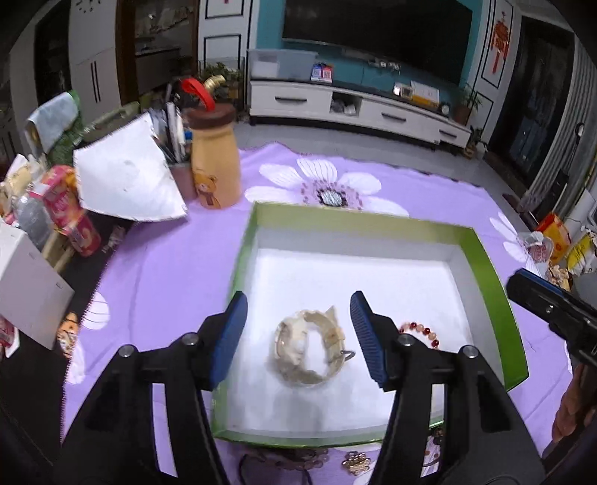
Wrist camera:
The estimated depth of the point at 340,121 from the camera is 1.607m.
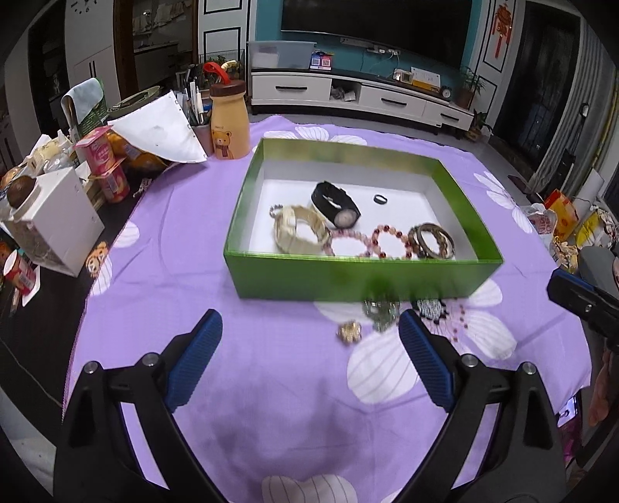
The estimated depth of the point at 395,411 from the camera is 0.163m.
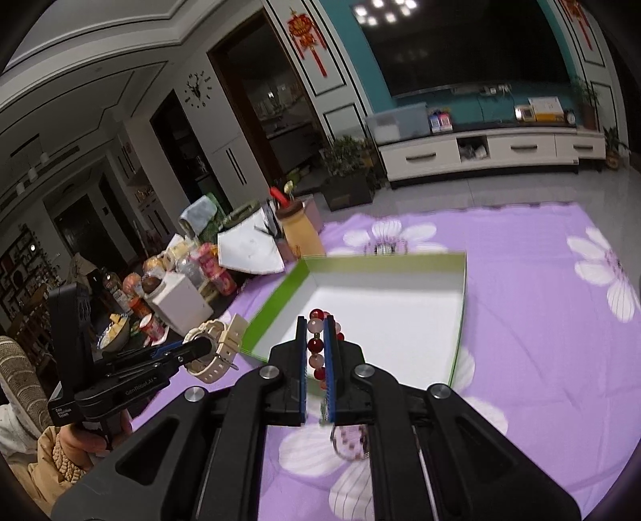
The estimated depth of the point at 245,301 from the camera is 0.527m.
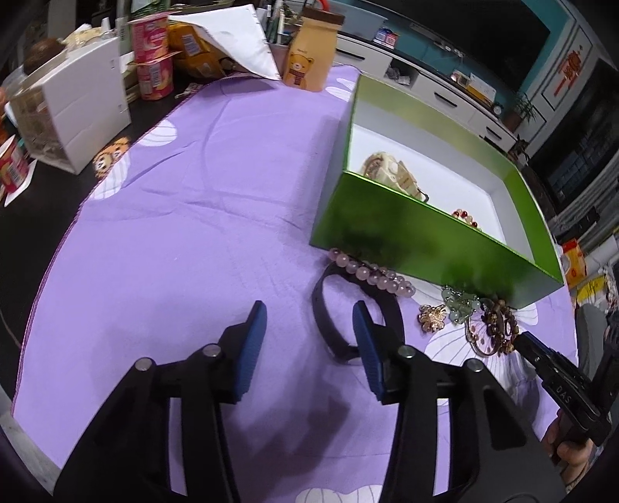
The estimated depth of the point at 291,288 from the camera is 0.153m.
